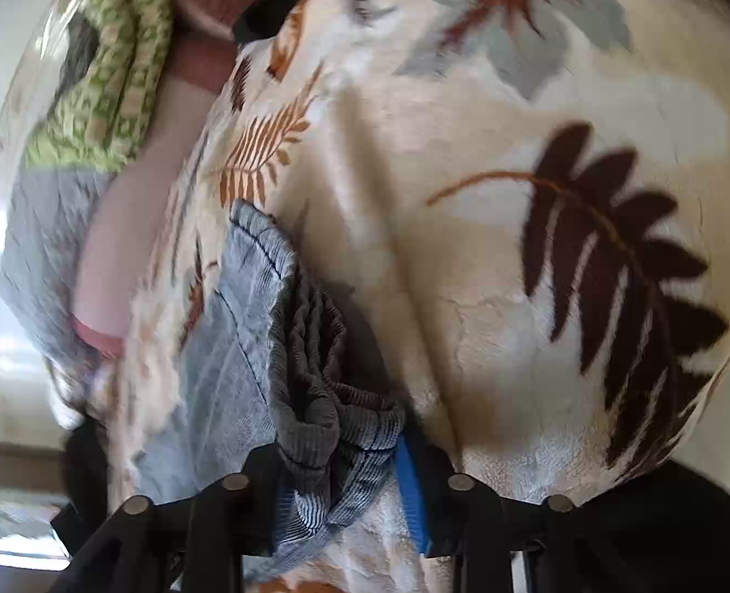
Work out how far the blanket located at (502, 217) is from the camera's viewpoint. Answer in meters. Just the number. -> 0.110
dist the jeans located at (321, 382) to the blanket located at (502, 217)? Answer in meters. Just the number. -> 0.086
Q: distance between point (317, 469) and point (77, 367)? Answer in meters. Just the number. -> 0.918
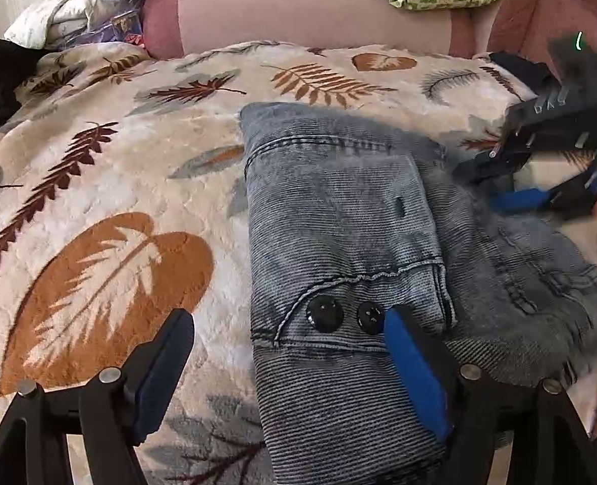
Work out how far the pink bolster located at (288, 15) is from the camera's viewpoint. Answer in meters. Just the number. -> 0.486
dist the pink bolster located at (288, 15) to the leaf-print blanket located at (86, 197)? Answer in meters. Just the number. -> 0.520
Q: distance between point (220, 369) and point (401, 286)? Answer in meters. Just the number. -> 0.084
